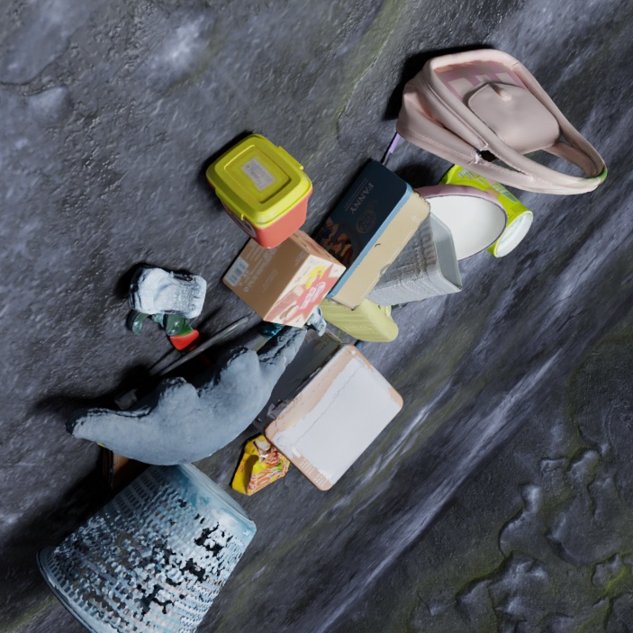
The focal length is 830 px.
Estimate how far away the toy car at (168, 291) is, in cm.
85.3
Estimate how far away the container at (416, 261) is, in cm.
106.8
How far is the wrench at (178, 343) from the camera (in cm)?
98.3
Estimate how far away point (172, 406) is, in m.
0.928
